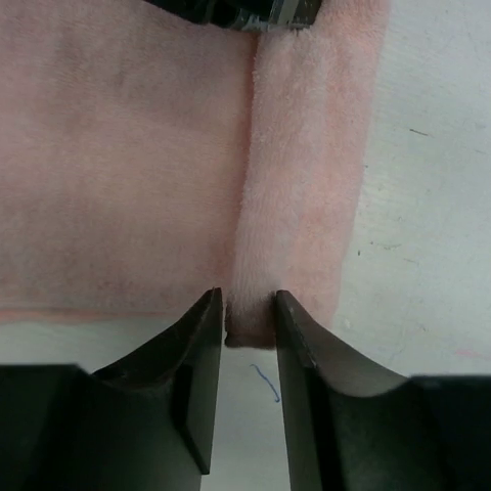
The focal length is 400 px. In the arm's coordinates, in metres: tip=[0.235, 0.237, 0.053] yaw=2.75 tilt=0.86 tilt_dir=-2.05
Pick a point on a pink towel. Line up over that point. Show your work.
Pink towel: pixel (119, 163)
Where the gripper would land: (245, 296)
Gap right in the picture ≈ -0.055 m
Gap up in the picture ≈ 0.058 m
Picture right, in the arm's axes = (cos(yaw), sin(yaw)) = (cos(2.75), sin(2.75)) = (-0.924, 0.382)
Picture up, in the arm's axes = (-sin(yaw), cos(yaw)) = (-0.382, -0.924)
Move = gap right × picture right + gap up × picture up = -0.055 × (-0.924, 0.382) + 0.058 × (-0.382, -0.924) = (0.029, -0.075) m
Goal = tip + move = (0.235, 0.237) + (0.029, -0.075) = (0.264, 0.162) m
Distance to move = √(0.029² + (-0.075)²) = 0.080 m
Lined up already (within 0.02 m)? 0.080 ≥ 0.02, so no
